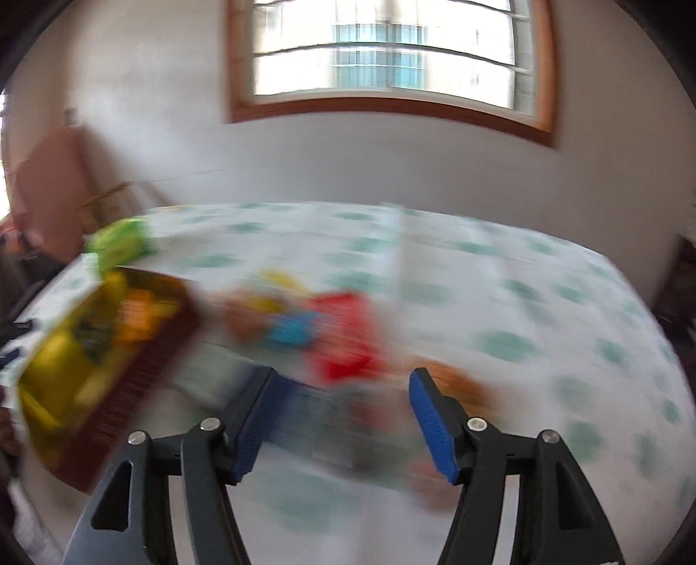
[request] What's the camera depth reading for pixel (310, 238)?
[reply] 15.9 inches
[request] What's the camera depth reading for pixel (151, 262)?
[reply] 14.6 inches
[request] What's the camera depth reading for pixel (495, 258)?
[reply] 14.3 inches
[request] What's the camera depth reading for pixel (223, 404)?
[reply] 6.8 inches
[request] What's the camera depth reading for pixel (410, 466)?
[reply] 6.0 inches
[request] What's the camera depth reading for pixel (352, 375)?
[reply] 8.0 inches
